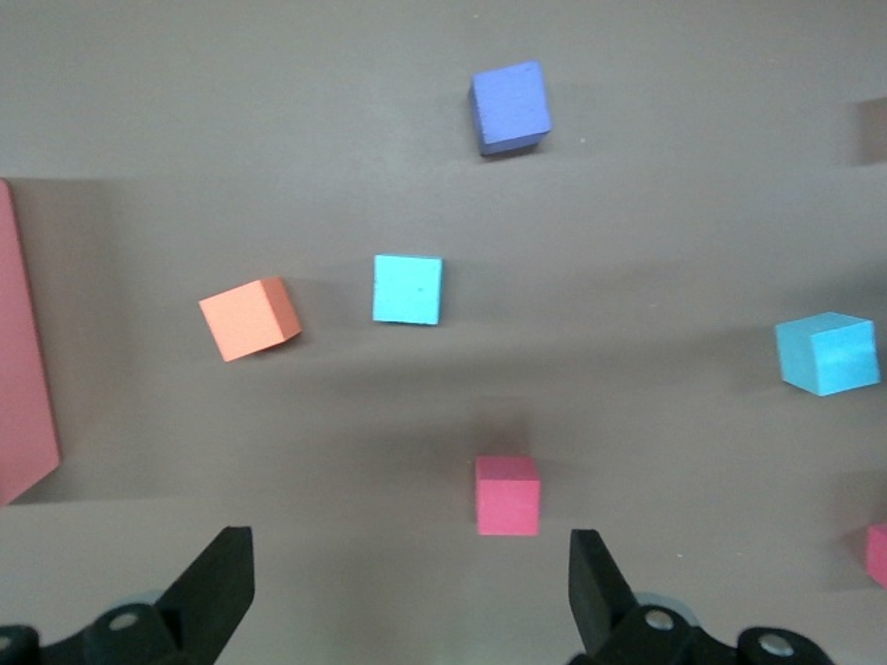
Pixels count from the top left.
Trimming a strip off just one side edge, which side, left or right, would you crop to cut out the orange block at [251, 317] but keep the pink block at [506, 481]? Left.
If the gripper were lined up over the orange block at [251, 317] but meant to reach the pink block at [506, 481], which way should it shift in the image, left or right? Right.
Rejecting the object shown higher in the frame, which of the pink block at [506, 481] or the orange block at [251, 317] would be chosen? The pink block.
